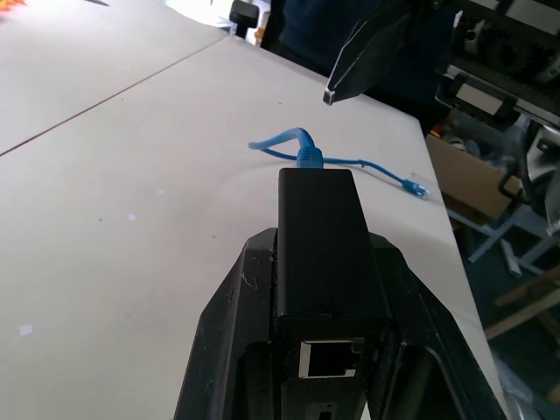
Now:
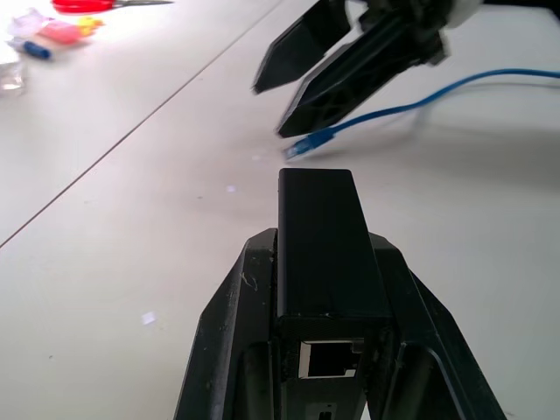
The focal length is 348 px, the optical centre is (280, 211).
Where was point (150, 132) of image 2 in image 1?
[61, 140]
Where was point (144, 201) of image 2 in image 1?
[42, 212]
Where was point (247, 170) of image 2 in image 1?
[152, 202]
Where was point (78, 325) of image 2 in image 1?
out of view
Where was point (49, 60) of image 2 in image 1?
out of view
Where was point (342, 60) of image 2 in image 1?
moved
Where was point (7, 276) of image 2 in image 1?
out of view
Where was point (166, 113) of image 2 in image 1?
[82, 124]
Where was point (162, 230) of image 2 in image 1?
[56, 245]
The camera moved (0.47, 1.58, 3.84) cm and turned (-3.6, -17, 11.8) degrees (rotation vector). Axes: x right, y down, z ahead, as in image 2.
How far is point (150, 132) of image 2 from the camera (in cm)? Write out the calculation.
Same point in image 1: (61, 140)
Lens distortion: small
With the camera's turn undone = (61, 140) rotated by (3.6, 17, -11.8) degrees = (173, 159)
Disparity in y = 159 − 132 = 27 px
Pixels from centre = 159 − 211 = -52 px
Depth = (focal length × move down − pixels from centre × move ahead) ÷ disparity = (348 × 1.58 − (-52) × 3.84) ÷ 27 = (549.84 − (-199.68)) ÷ 27 = 749.52 ÷ 27 = 27.8 cm
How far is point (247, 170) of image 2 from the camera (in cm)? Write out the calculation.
Same point in image 1: (152, 202)
Lens distortion: small
With the camera's turn undone = (152, 202) rotated by (3.6, 17, -11.8) degrees = (258, 196)
Disparity in y = 196 − 170 = 26 px
Pixels from centre = 196 − 211 = -15 px
Depth = (focal length × move down − pixels from centre × move ahead) ÷ disparity = (348 × 1.58 − (-15) × 3.84) ÷ 26 = (549.84 − (-57.6)) ÷ 26 = 607.44 ÷ 26 = 23.4 cm
